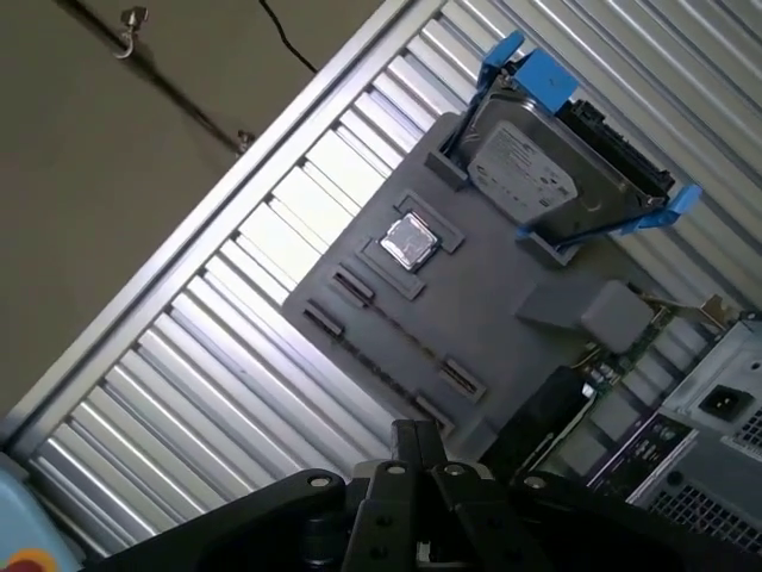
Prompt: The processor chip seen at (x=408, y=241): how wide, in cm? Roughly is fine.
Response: The processor chip seen at (x=408, y=241): about 3 cm.

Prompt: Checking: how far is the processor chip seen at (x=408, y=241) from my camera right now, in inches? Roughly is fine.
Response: Roughly 14 in.

